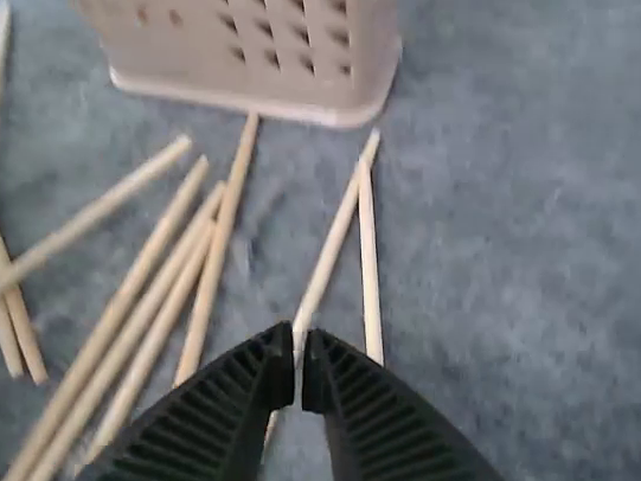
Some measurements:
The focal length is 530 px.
If you measured straight from point (579, 316) to the basket seen at (238, 23) with a ruler, what would you get (centimetres)? Format: JSON
=> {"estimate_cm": 17.5}
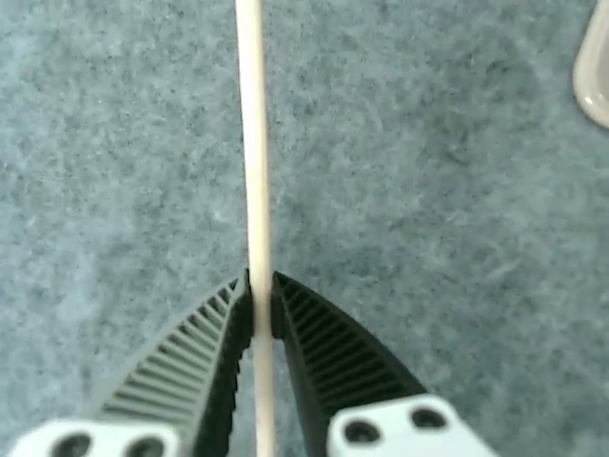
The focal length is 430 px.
If you measured straight from point (459, 248) to point (463, 242) with a ruler, what would you get (centimetres)? Format: JSON
=> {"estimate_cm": 0.3}
